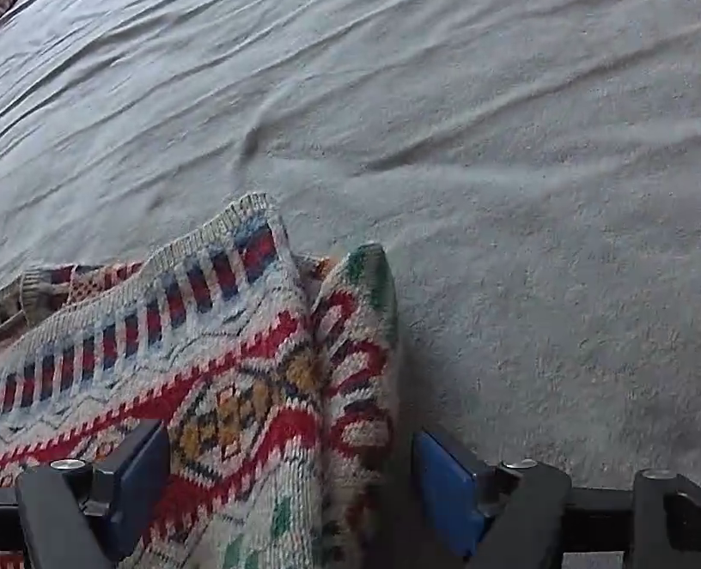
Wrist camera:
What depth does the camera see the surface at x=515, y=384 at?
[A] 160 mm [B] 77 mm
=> A
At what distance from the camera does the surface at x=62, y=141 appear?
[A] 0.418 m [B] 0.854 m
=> A
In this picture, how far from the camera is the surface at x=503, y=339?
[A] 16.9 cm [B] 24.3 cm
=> A
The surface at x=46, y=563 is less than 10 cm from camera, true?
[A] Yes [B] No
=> A
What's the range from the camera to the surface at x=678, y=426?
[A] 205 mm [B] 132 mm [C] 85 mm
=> B
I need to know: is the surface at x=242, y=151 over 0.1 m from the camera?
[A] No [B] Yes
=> B
